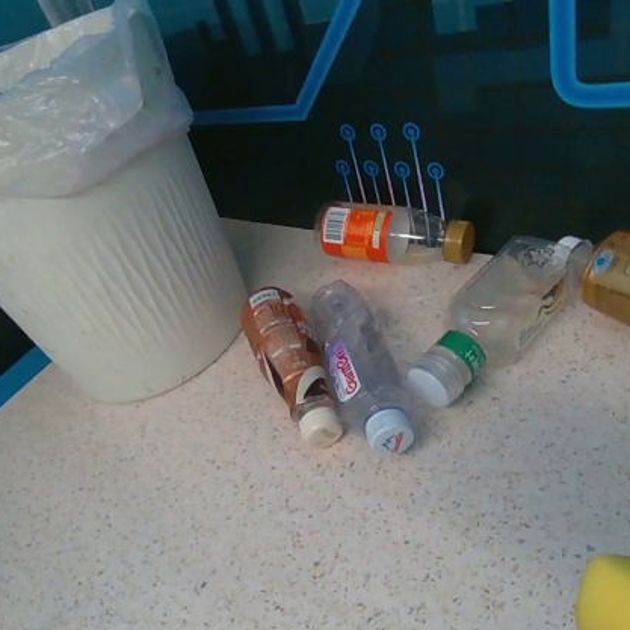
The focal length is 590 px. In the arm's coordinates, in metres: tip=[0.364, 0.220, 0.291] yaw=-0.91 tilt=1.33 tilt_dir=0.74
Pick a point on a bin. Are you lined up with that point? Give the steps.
Bin: pixel (91, 272)
Spot straight below the gripper: below the picture
Gap right in the picture ~ -0.202 m
Gap up in the picture ~ 0.376 m
Picture right, in the arm's axes = (cos(yaw), sin(yaw)) = (cos(-0.91), sin(-0.91)) = (0.614, -0.790)
Picture up, in the arm's axes = (-sin(yaw), cos(yaw)) = (0.790, 0.614)
Move = gap right * picture right + gap up * picture up = -0.202 * (0.614, -0.790) + 0.376 * (0.790, 0.614) = (0.173, 0.390) m
Target = tip + move = (0.364, 0.220) + (0.173, 0.390) = (0.537, 0.610) m
Length of the move = sqrt(0.173**2 + 0.390**2) = 0.427 m
Lined up (within 0.02 m)? 0.427 >= 0.02, so no
